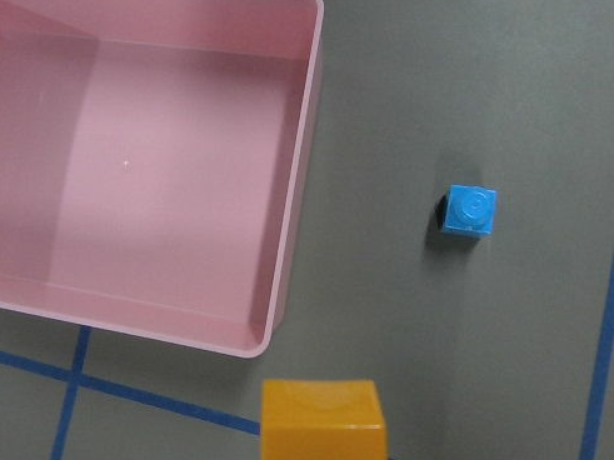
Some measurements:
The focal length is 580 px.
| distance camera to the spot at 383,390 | 445 millimeters |
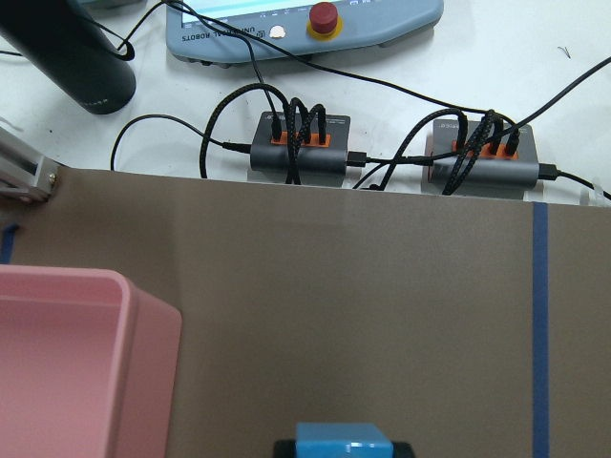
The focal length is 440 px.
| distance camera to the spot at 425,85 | 469 millimeters |
